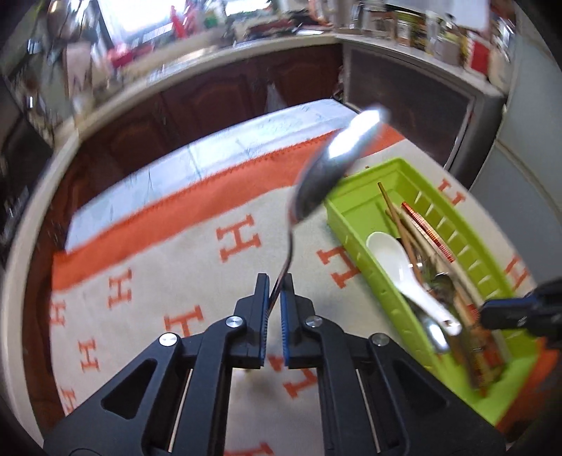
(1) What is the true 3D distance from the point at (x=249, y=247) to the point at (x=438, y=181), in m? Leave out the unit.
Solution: 0.25
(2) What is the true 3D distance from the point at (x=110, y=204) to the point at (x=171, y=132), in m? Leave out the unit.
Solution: 0.45
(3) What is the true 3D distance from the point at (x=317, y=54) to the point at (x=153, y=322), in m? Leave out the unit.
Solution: 0.91
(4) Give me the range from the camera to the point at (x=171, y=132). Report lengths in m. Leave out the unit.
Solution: 0.65
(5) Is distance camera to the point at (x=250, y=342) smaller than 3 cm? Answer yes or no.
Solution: no
